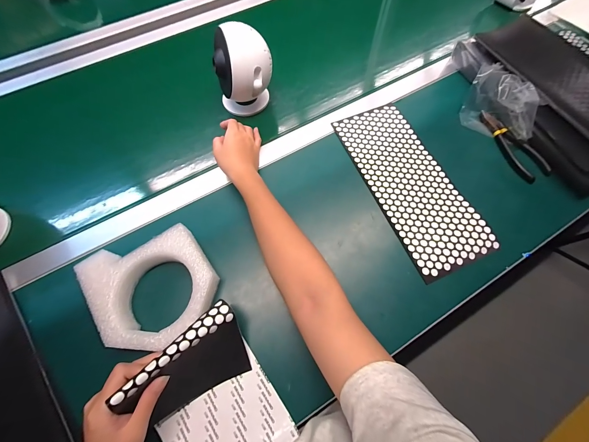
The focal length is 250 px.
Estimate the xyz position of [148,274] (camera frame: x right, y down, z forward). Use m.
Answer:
(-0.218, 0.080, 0.376)

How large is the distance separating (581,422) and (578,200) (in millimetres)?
1036

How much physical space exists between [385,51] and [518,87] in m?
0.881

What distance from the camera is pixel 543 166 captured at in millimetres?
425

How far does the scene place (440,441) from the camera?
0.594ft

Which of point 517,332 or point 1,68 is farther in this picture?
point 517,332

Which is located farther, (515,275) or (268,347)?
(515,275)

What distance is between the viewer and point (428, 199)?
16.26 inches

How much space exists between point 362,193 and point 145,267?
350mm

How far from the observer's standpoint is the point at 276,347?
33.8cm

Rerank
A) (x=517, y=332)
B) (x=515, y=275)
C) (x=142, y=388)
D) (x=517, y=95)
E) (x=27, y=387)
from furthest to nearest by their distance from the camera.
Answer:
(x=517, y=332), (x=515, y=275), (x=517, y=95), (x=27, y=387), (x=142, y=388)

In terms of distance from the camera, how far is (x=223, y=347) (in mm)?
304

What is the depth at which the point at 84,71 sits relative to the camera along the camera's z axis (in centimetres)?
63.0

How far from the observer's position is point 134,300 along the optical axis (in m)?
0.363

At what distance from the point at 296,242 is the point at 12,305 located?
399mm

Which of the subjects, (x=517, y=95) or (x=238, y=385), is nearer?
(x=238, y=385)

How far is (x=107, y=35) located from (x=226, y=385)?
81.2 cm

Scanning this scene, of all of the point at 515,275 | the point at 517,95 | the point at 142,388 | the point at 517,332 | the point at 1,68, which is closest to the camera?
the point at 142,388

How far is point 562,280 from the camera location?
1.138 metres

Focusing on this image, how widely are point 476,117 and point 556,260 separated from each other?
112.2 centimetres

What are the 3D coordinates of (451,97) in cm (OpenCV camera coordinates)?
(33.6, -26.3, 53.7)

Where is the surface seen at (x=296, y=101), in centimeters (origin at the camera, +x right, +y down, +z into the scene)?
(0.3, -24.4, 51.2)

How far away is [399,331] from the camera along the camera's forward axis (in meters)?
0.337
